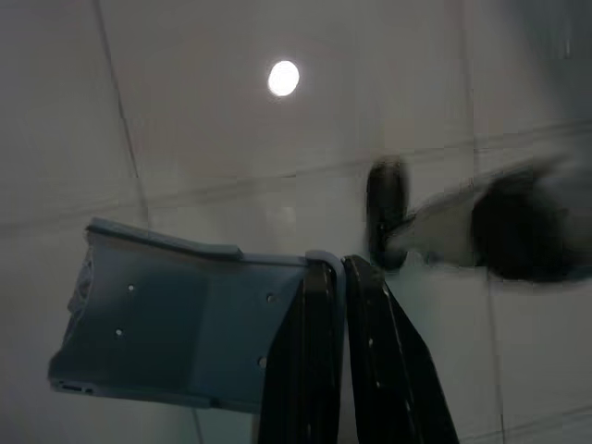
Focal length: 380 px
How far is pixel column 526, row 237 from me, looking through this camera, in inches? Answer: Roughly 10.5 in.
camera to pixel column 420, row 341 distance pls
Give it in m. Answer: 0.074 m.
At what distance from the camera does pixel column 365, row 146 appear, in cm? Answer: That's 64.1 cm.
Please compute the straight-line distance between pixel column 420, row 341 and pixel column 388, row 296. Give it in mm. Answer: They're about 13 mm apart.
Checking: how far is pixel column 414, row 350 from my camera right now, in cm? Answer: That's 7.2 cm.
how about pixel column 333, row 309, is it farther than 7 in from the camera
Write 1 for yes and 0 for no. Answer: 0
